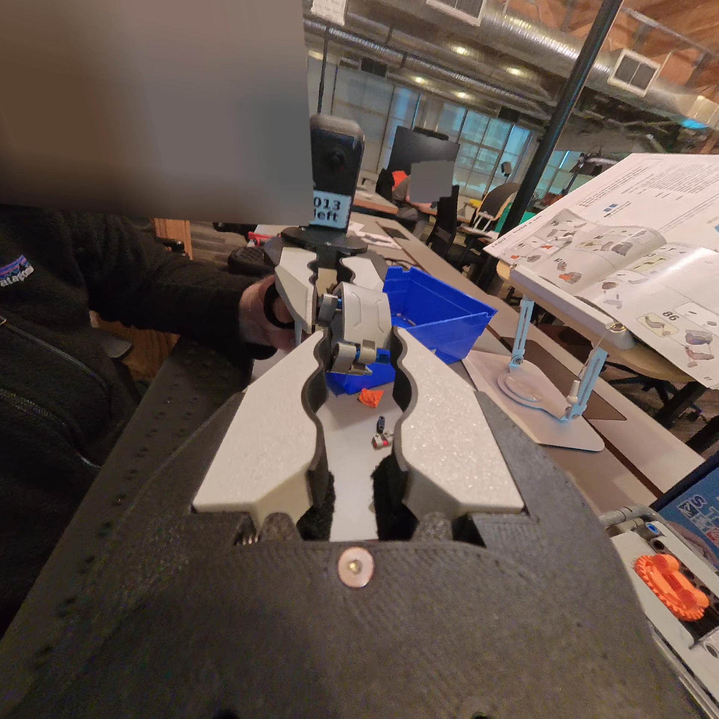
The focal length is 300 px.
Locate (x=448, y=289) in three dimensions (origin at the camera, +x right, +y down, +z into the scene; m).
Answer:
(0.167, -0.132, 0.565)

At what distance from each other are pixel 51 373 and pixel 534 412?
552 mm

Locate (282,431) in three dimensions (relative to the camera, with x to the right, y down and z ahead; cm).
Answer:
(-2.0, 1.9, 7.9)

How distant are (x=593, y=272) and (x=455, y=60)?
6.02 metres

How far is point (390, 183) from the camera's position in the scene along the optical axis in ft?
12.45

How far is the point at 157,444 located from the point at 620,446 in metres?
0.60

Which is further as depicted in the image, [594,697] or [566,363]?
[566,363]

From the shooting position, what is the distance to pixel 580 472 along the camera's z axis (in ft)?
1.26

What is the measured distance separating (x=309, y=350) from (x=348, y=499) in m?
0.22

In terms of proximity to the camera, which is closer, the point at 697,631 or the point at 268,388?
the point at 268,388

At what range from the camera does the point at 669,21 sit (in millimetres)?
3807

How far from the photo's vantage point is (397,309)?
65.5cm

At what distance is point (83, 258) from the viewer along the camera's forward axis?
0.990 feet

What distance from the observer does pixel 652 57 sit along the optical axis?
13.724 ft

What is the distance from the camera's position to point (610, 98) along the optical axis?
15.809ft

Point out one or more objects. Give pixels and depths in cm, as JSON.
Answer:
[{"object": "open manual", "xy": [622, 249], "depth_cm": 38.5}, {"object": "assembly", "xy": [360, 322], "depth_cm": 13.6}]

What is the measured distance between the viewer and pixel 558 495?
6.5 centimetres

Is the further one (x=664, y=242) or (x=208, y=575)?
(x=664, y=242)
